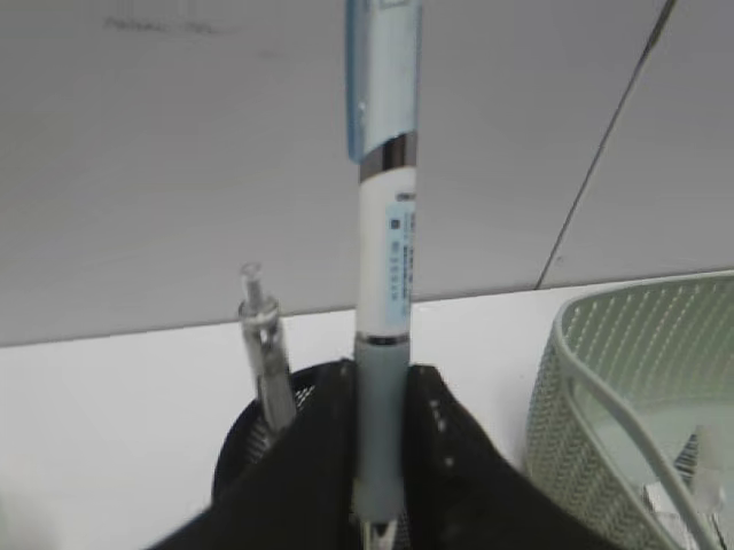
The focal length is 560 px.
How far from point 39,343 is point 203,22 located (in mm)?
185

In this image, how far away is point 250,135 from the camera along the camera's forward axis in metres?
0.261

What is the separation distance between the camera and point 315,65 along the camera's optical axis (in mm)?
249

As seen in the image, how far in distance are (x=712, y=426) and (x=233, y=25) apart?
0.316 meters

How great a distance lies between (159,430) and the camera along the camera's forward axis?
259mm

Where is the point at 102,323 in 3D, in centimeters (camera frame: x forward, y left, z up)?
(29.8, 13.9, -3.7)

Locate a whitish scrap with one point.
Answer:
[660,497]

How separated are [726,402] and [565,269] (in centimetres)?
12.5

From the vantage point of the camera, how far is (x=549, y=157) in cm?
32.6

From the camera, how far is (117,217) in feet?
0.866

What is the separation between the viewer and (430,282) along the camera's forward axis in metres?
0.362

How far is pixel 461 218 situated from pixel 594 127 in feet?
0.293

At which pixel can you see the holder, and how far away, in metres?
(243, 430), 0.156 metres

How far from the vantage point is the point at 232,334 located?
0.312 m

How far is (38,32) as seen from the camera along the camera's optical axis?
209 mm

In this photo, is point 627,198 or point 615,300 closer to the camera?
point 615,300

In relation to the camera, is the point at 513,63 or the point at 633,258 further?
the point at 633,258

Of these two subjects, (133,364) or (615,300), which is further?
(133,364)

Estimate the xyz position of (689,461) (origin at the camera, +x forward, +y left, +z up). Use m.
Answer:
(0.287, -0.163, -0.105)
